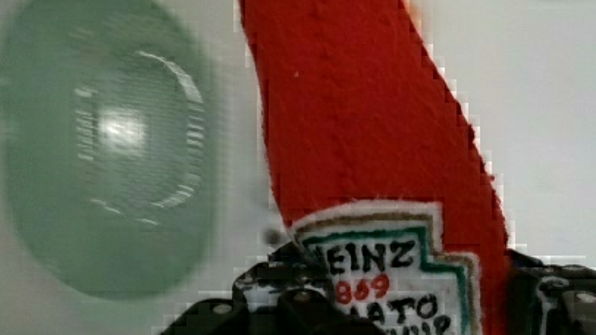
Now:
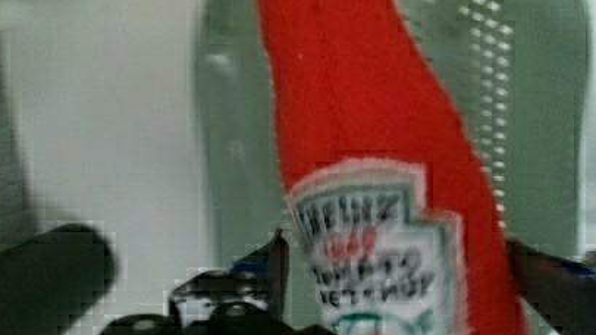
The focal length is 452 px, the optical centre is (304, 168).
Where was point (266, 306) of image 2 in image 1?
on the gripper
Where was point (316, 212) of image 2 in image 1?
moved
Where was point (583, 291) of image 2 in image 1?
on the gripper
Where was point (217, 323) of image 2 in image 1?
on the gripper
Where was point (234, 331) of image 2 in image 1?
on the gripper
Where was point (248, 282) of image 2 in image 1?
on the gripper
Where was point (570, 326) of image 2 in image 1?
on the gripper
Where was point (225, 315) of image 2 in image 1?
on the gripper
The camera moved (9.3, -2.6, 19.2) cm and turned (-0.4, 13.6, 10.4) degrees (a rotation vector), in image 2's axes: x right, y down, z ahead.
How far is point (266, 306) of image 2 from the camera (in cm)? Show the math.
Same point in image 1: it moves with the camera, so can't triangulate
Estimated depth ~ 11.1 cm
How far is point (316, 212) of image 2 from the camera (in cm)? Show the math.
Same point in image 1: it moved, so can't triangulate
Estimated depth ~ 15.9 cm
